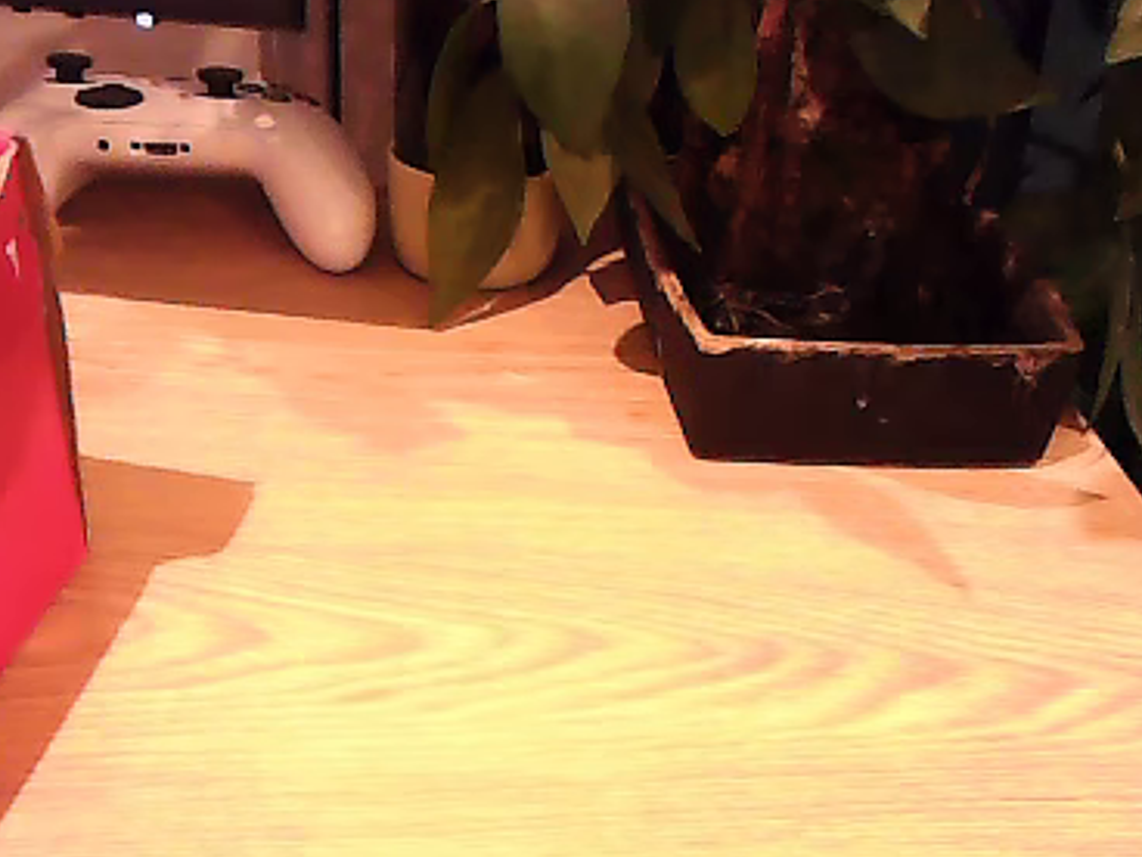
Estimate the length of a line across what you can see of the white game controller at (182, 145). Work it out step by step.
Physical size ≈ 14.1 cm
Endpoints: (10, 102), (374, 193)
Size in pixels = sqrt((374 - 10)^2 + (193 - 102)^2) = 375 px
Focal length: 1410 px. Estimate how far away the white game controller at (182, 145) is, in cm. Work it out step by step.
Distance = focal length * physical size / size in pixels = 1410 * 14.1 / 375 = 53.0 cm
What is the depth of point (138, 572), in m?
0.378
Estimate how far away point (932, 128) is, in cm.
46.9
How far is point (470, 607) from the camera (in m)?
0.376
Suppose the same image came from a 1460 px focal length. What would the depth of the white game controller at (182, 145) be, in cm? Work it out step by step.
Distance = focal length * physical size / size in pixels = 1460 * 14.1 / 375 = 54.9 cm
